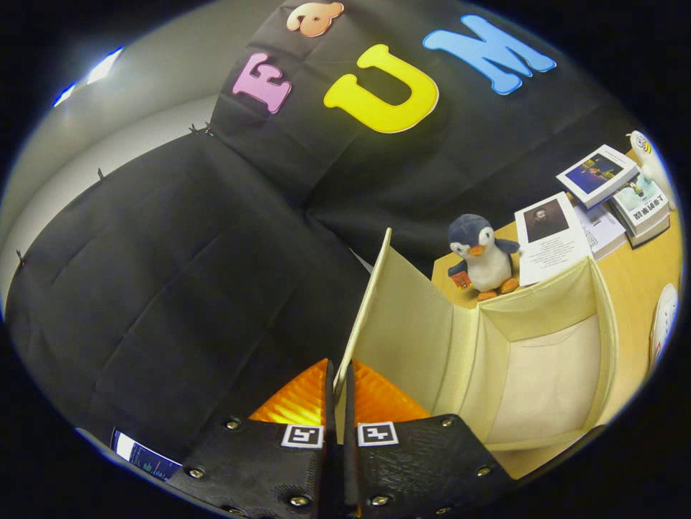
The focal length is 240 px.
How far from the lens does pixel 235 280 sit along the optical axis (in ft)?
2.271

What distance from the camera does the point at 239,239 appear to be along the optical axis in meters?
0.749

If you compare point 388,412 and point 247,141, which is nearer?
point 388,412

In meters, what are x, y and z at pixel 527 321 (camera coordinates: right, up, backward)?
(0.289, -0.107, -0.278)

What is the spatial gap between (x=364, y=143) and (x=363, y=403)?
808 mm

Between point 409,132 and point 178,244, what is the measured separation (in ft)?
2.699

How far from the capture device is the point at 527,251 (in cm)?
41.3

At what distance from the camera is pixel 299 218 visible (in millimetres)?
944

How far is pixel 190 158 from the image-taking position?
725 mm

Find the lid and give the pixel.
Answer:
(404,318)

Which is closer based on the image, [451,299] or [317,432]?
[317,432]

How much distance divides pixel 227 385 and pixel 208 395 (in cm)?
7.5

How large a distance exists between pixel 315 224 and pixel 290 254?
0.215m

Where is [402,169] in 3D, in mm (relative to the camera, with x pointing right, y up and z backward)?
(193, 346, -727)

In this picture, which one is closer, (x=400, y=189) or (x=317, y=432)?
(x=317, y=432)

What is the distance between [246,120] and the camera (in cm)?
75.8

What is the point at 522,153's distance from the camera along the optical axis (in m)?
0.486

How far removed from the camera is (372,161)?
29.35 inches
